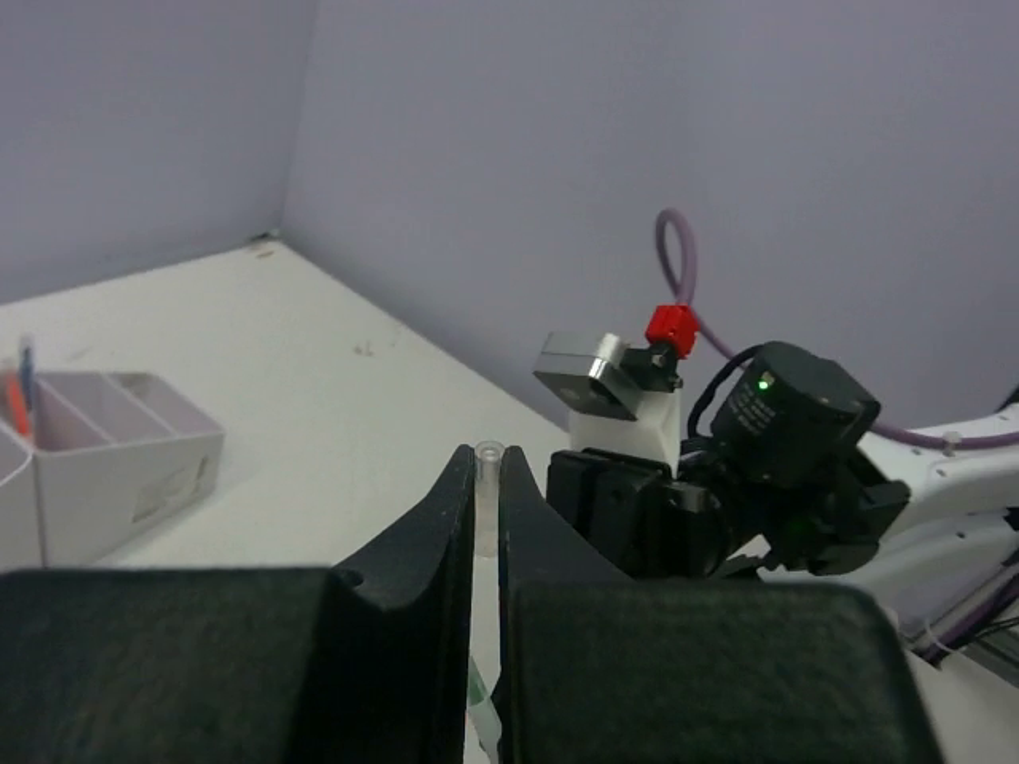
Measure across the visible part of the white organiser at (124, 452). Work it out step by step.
Physical size ≈ 13.7 cm
Edge pixels: (112, 373), (112, 549)
Apparent size = 549 - 373 = 176 px
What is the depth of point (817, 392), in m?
0.294
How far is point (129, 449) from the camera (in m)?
0.422
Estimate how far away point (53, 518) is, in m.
0.399
